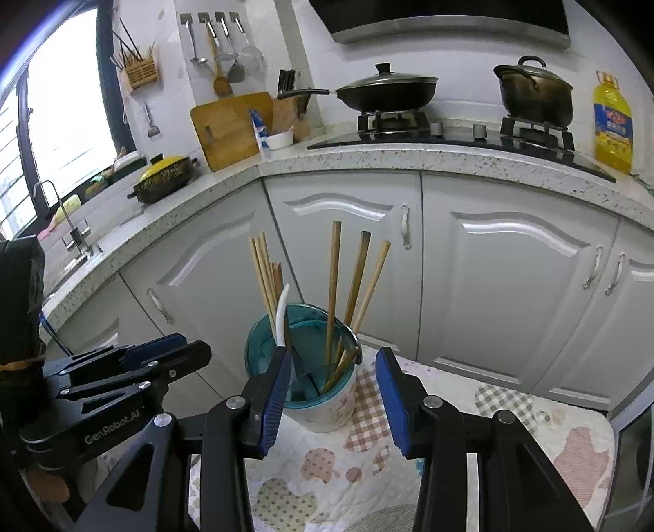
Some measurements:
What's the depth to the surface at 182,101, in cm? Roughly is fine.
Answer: It's 64 centimeters away.
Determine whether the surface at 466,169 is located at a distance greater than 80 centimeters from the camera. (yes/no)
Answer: No
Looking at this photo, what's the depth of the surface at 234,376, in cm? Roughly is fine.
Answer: Roughly 75 centimeters.
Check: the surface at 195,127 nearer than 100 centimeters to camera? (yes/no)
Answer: Yes
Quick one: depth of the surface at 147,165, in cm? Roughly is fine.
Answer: 77 centimeters, roughly.
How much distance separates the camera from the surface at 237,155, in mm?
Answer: Around 829 millimeters.
